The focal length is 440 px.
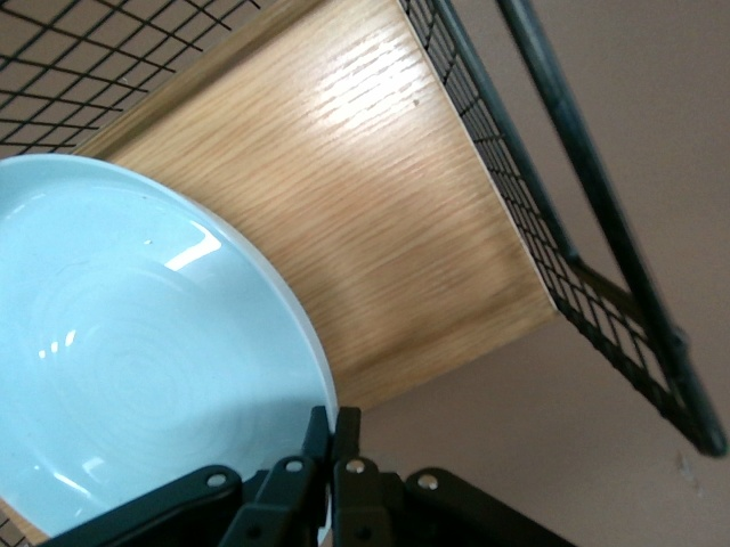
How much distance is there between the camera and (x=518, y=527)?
9.4 centimetres

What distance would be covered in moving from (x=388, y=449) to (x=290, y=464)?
283mm

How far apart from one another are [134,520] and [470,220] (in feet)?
0.446

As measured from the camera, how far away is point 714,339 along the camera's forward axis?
327mm

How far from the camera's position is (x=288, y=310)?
14.1 centimetres

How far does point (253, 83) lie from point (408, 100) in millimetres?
57

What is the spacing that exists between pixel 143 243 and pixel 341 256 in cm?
7.5

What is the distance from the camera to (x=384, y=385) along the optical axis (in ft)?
0.615

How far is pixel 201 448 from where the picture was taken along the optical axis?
0.192 m

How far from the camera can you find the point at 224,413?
0.600ft

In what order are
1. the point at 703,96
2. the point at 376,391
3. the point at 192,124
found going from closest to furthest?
the point at 192,124 → the point at 376,391 → the point at 703,96

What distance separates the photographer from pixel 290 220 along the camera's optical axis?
0.565 feet

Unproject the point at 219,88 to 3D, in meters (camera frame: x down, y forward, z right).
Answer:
(-0.069, 0.161, -0.054)

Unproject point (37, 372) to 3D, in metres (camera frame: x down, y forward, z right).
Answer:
(0.043, 0.194, -0.147)

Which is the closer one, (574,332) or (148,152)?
(148,152)

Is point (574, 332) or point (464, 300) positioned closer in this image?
point (464, 300)

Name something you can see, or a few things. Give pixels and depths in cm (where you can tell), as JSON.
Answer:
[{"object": "wire basket", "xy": [585, 153]}, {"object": "plate", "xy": [137, 353], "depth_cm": 18.4}]

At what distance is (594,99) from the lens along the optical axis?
0.968 ft
